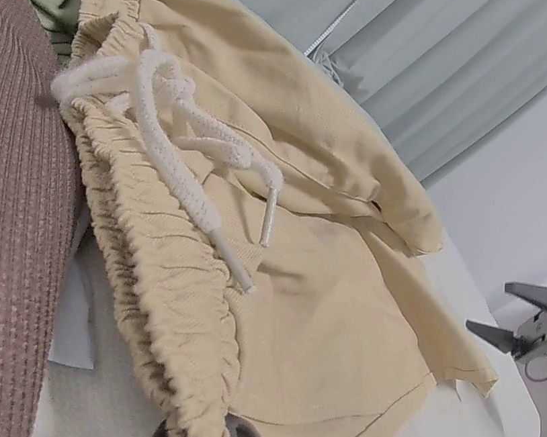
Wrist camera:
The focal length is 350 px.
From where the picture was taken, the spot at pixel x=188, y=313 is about 0.3 ft away.
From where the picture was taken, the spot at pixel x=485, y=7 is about 4.4 ft away.
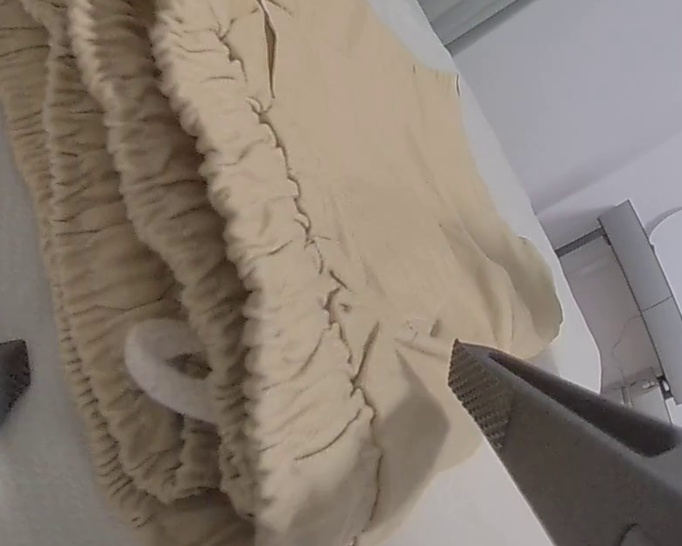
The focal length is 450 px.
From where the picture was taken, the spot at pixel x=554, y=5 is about 6.1 ft away.
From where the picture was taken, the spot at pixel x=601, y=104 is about 6.4 ft away.
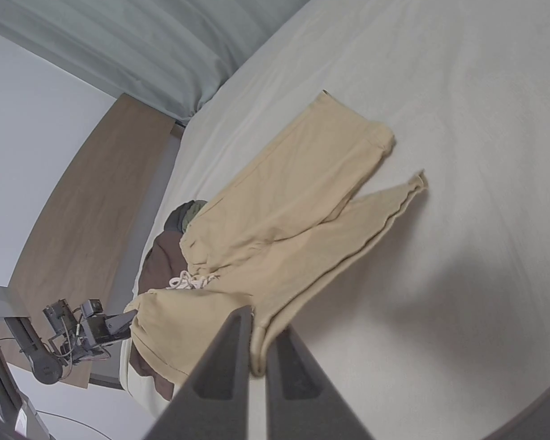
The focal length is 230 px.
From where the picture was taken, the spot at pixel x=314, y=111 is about 1.4 ft away.
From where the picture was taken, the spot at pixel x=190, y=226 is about 1.8 ft away.
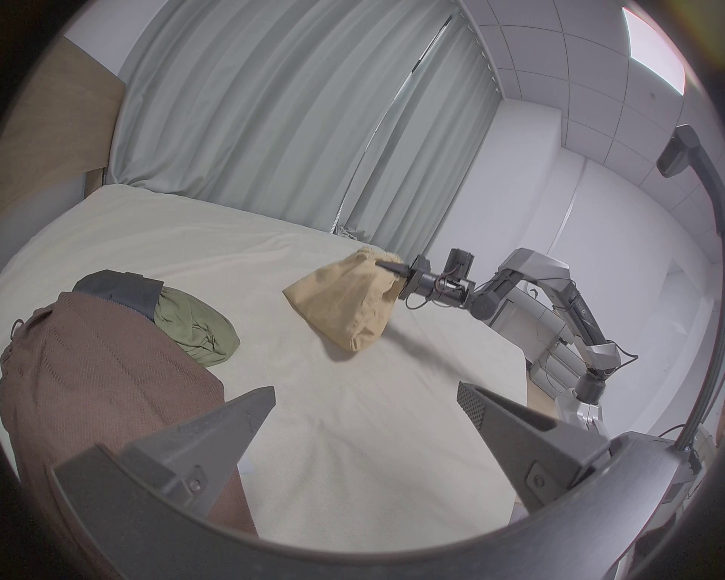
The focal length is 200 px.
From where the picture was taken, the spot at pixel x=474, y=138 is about 5.4 ft away.
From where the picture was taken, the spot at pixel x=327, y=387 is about 0.9 ft away.
